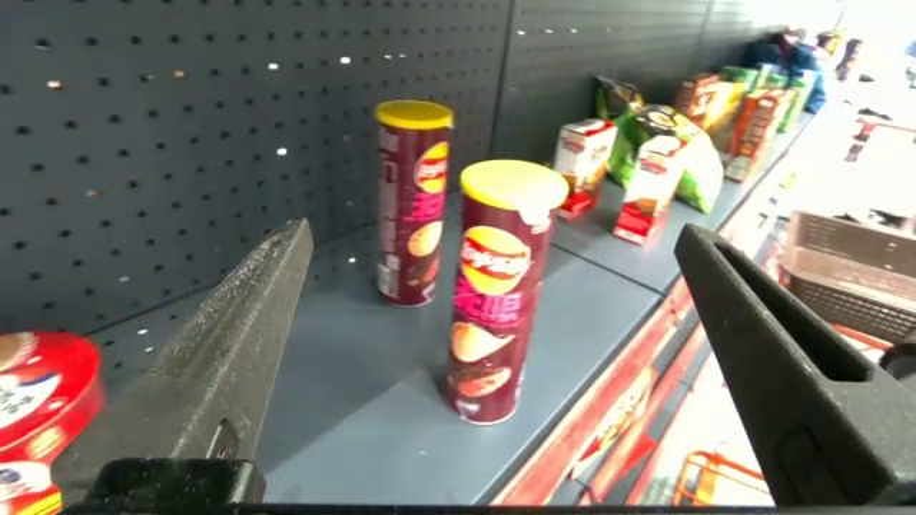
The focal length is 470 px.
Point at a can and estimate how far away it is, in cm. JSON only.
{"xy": [513, 190], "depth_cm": 32.1}
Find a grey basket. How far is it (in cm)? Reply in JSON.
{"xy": [848, 263], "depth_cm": 94.2}
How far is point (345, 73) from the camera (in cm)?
49.4
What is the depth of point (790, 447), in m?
0.084
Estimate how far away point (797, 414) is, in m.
0.083
